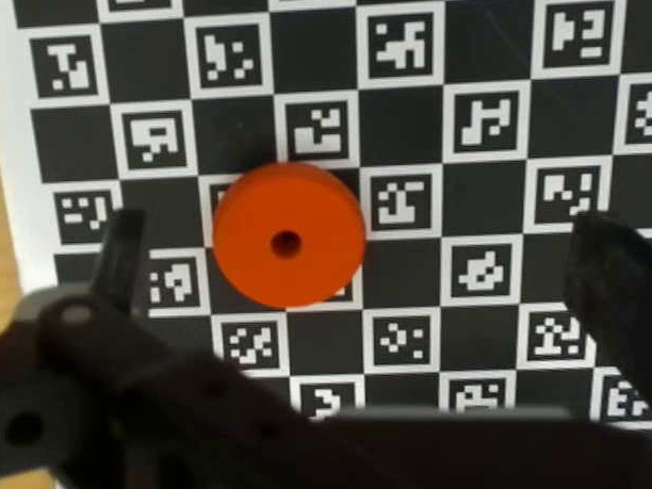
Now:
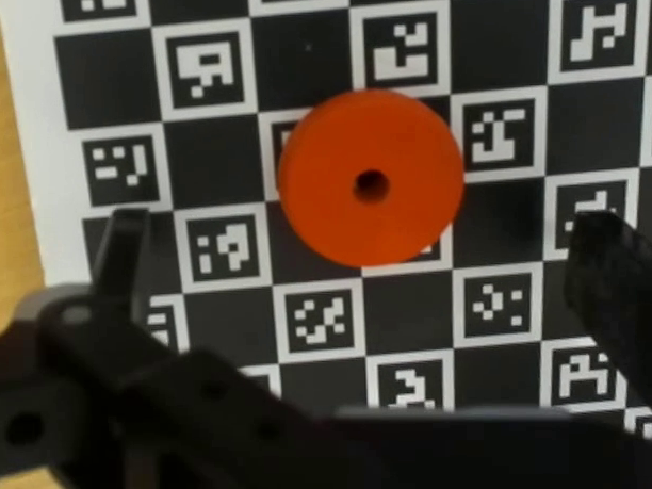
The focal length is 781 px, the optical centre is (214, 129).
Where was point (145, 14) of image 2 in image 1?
[104, 94]
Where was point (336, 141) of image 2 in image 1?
[263, 201]
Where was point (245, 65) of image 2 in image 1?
[187, 137]
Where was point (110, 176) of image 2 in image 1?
[76, 221]
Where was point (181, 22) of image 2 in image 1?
[134, 101]
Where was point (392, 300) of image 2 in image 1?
[311, 332]
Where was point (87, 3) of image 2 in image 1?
[57, 84]
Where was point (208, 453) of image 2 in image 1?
on the gripper
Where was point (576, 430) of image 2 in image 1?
on the gripper
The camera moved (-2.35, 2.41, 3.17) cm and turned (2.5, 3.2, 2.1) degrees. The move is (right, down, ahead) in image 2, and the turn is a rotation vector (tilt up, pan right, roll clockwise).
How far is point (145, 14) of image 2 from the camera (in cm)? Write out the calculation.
In image 1: (104, 94)
Lens distortion: small
Corrected for the turn = (104, 94) rotated by (-2.5, -3.2, -2.1) degrees = (59, 133)
Parallax in y = 133 - 14 = 119 px
Pixels from centre = 133 - 129 = 4 px
Depth = (focal length * move down - pixels from centre * move ahead) / parallax = (781 * 2.41 - 4 * 3.17) / 119 = (1882.21 - 12.68) / 119 = 1869.53 / 119 = 15.7 cm
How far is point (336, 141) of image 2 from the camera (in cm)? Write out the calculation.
In image 1: (263, 201)
Lens distortion: small
Corrected for the turn = (263, 201) rotated by (-2.5, -3.2, -2.1) degrees = (223, 234)
Parallax in x = 223 - 336 = -113 px
Pixels from centre = 223 - 214 = 9 px
Depth = (focal length * move right - pixels from centre * move ahead) / parallax = (781 * (-2.35) - 9 * 3.17) / (-113) = (-1835.35 - 28.53) / (-113) = -1863.88 / (-113) = 16.5 cm
